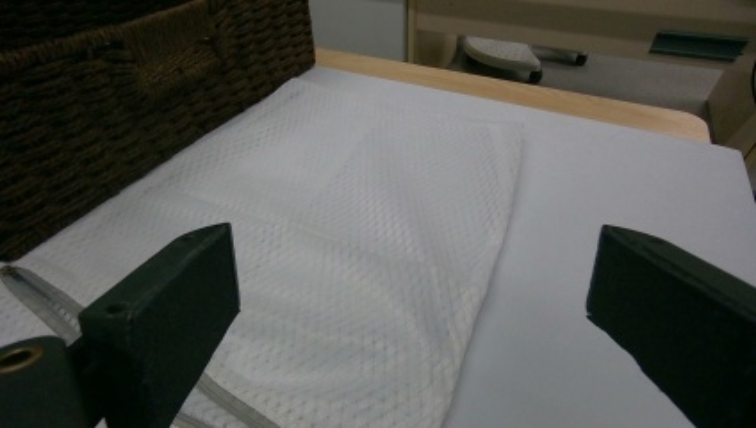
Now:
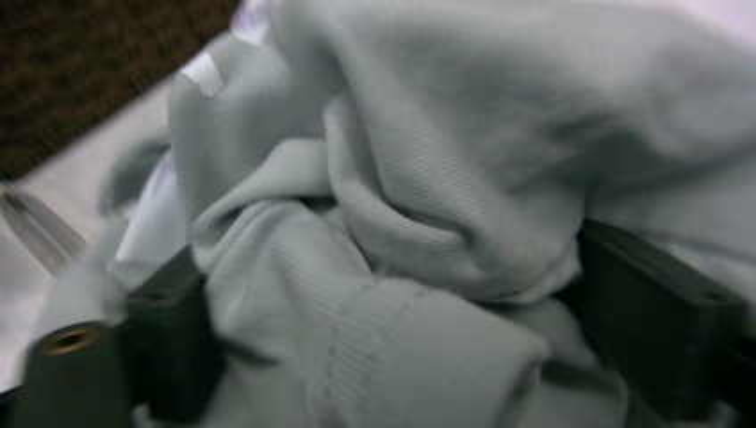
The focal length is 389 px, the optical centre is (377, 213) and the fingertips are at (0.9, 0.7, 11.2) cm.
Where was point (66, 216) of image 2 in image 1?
[53, 281]
